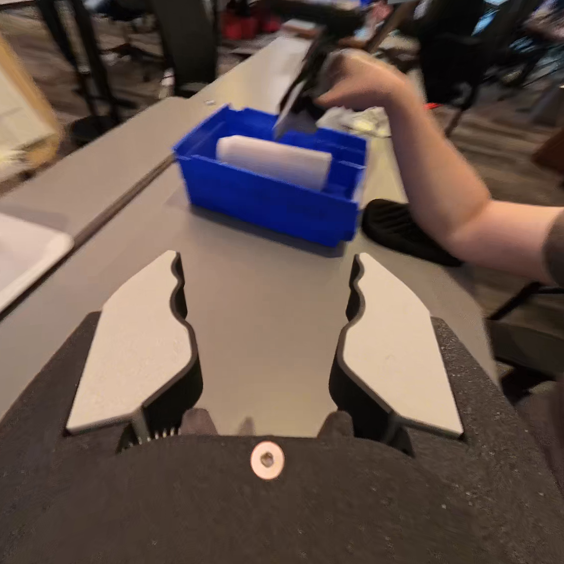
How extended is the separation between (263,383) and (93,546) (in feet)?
0.910

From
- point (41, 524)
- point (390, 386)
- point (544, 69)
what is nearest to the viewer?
point (41, 524)

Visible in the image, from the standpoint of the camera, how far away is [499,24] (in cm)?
143.9

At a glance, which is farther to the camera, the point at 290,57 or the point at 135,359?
the point at 290,57

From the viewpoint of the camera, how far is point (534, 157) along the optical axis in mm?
2503

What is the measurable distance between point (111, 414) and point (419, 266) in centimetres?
48.4

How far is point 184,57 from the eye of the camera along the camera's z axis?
1.087m

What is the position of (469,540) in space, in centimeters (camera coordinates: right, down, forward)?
(2.8, 3.8, 4.5)

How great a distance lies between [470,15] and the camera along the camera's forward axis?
1520mm

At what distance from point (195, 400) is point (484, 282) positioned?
5.845ft

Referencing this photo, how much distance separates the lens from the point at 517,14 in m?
1.349

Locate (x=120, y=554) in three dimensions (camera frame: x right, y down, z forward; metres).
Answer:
(-0.023, 0.039, 0.040)

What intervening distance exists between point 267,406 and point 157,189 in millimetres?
405

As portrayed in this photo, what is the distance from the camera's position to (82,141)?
1.628 m

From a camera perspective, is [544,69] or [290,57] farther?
[544,69]

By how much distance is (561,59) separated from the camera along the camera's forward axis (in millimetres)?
3745

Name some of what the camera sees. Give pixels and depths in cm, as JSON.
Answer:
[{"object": "desk", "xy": [262, 312], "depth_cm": 36.1}]

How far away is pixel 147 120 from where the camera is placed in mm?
623
